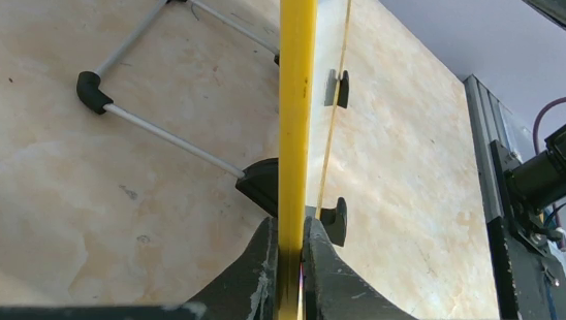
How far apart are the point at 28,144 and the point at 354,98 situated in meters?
0.317

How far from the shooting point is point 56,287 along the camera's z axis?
0.179 meters

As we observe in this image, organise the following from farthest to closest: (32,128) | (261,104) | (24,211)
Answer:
1. (261,104)
2. (32,128)
3. (24,211)

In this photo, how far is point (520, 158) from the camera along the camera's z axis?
701 millimetres

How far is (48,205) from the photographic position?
7.71 inches

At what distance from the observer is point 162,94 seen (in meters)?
0.281

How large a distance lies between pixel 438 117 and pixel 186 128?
0.404 meters

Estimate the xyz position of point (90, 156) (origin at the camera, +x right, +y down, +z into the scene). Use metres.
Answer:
(-0.096, -0.002, 0.223)

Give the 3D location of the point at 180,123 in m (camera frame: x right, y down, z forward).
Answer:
(-0.063, -0.022, 0.276)

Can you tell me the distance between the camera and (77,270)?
18.7 cm

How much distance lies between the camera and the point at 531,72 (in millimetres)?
802

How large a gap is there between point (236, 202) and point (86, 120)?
9.4cm

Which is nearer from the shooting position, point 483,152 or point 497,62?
point 483,152

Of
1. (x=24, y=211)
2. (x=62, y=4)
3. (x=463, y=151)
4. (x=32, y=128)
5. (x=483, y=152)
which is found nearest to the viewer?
(x=24, y=211)

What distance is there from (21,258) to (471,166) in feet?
1.666

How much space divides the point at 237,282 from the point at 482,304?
34.8 centimetres

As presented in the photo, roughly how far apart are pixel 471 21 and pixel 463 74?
101 mm

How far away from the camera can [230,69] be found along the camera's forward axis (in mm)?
343

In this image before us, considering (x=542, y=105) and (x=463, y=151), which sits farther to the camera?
(x=542, y=105)

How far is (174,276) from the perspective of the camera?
0.213 meters

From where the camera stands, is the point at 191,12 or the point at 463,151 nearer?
the point at 191,12

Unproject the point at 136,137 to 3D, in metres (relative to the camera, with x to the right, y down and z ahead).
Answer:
(-0.081, -0.012, 0.249)

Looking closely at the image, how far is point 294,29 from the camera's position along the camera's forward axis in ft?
0.279
